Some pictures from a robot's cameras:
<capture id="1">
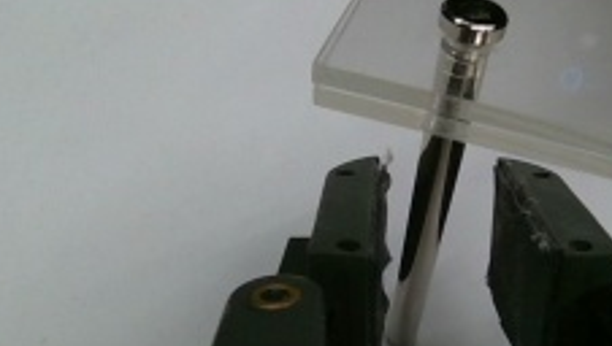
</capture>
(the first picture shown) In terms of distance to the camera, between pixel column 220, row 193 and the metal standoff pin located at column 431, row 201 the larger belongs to pixel column 220, row 193.
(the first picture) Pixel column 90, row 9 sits 0.18 metres from the camera.
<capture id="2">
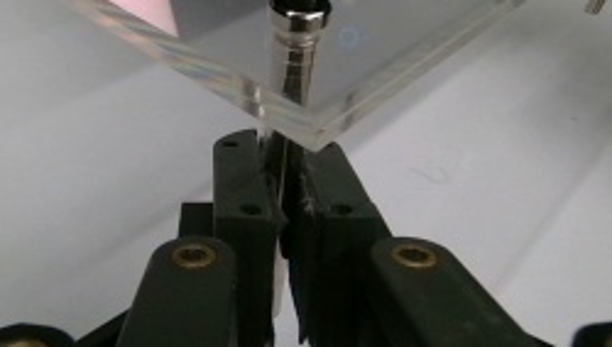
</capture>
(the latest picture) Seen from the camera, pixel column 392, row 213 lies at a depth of 0.20 metres.
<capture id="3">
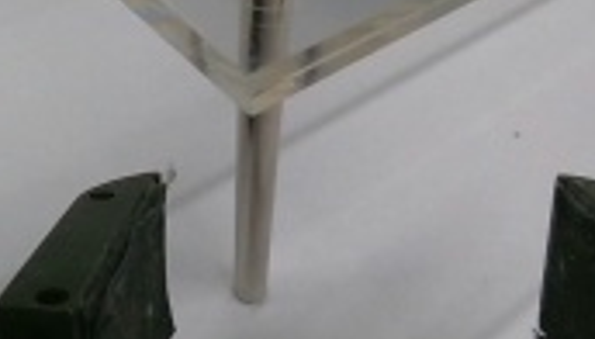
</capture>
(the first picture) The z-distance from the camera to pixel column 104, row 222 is 0.13 metres.
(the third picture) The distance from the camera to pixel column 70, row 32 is 0.16 metres.
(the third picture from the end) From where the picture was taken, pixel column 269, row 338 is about 0.06 metres away.
